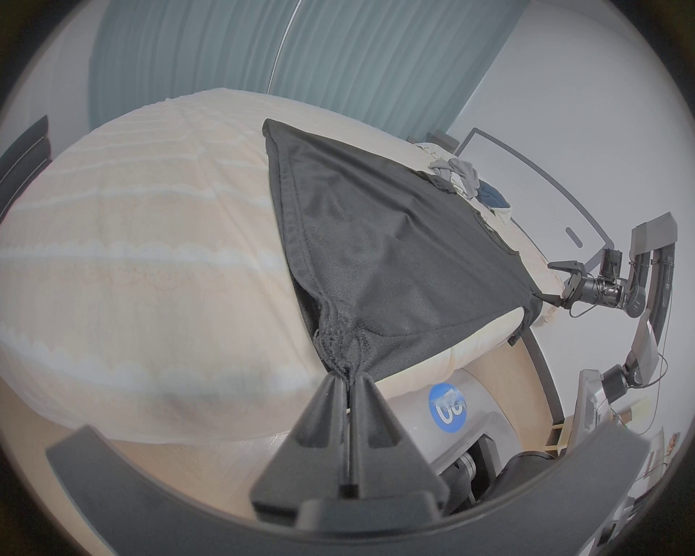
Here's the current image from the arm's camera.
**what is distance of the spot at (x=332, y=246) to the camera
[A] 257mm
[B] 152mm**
B

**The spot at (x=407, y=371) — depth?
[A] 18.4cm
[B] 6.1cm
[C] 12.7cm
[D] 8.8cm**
C

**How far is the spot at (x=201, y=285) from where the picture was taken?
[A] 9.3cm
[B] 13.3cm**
A

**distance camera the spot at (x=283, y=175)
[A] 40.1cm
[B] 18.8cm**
B

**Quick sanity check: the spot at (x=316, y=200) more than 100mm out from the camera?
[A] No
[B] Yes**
B

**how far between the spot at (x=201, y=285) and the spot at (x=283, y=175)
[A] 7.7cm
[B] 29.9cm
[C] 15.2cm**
C

